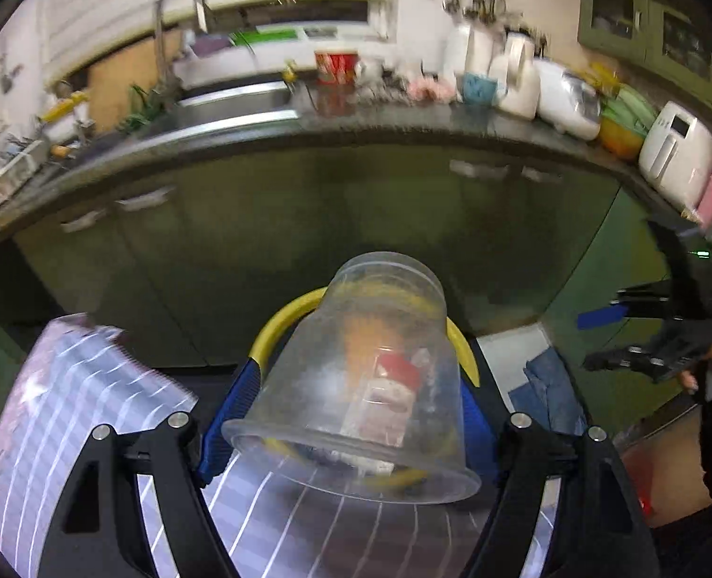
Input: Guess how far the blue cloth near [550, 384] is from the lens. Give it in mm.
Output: About 908 mm
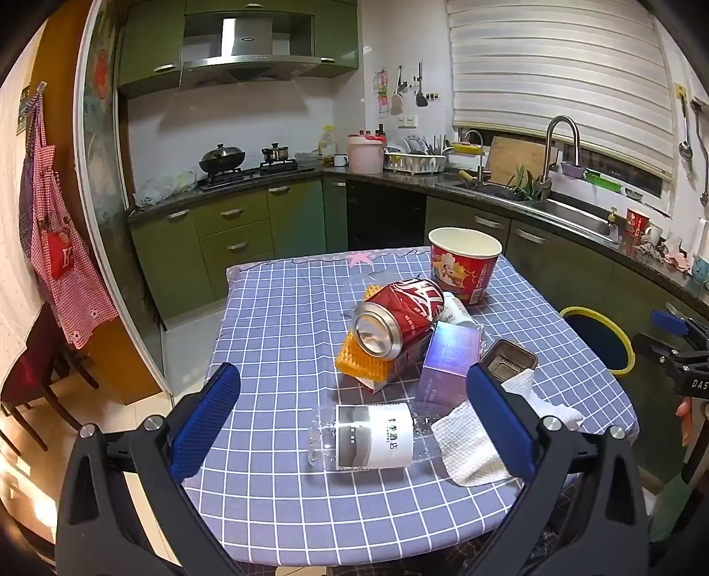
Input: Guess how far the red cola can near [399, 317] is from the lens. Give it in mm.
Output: About 263 mm
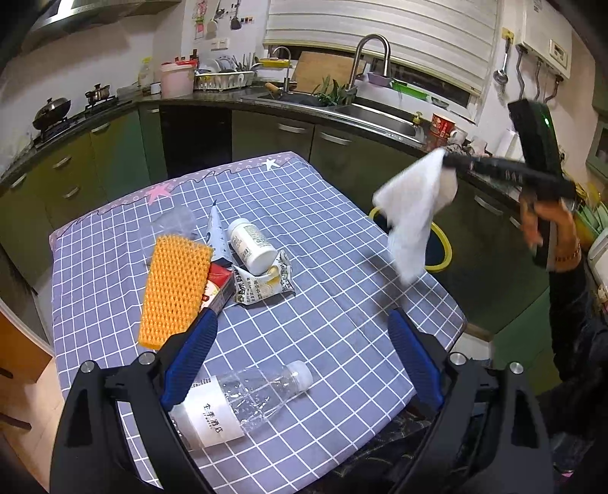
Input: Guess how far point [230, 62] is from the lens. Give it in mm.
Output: About 1165 mm
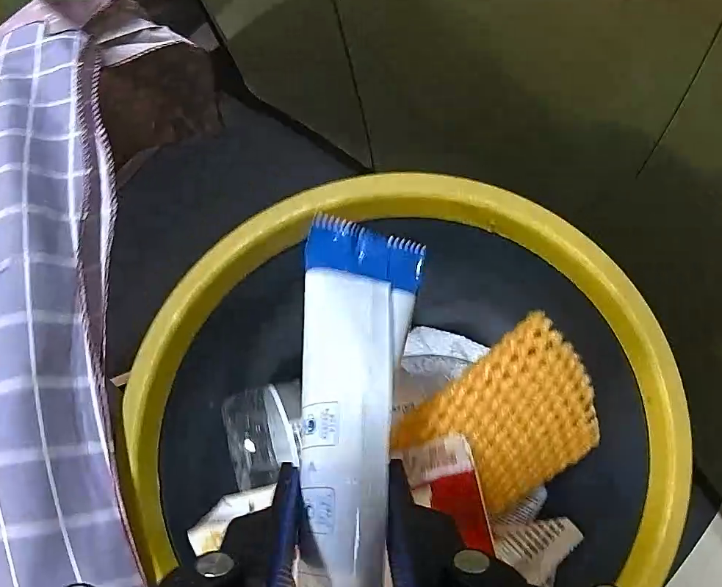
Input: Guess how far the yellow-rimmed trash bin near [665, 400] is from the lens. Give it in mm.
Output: About 134 mm
